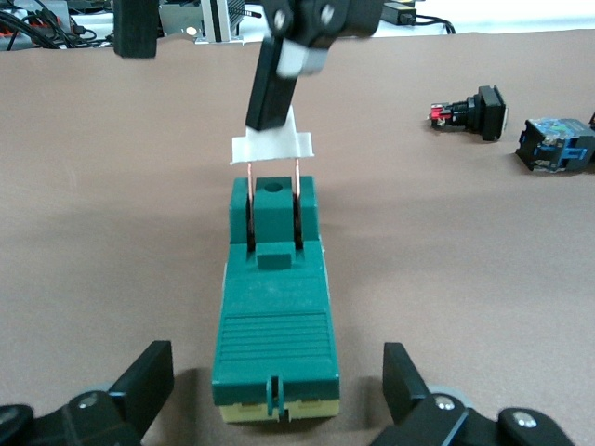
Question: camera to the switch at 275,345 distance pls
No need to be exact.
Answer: 13 centimetres

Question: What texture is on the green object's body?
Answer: It has a row of parallel horizontal ridges across its lower part.

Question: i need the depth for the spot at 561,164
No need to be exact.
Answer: 28 centimetres

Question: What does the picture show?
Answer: A black robot arm holds a white-wrapped piece with two copper-colored prongs at the slots of a green device on a brown surface, with black gripper fingers in the foreground and small electrical parts to the right.

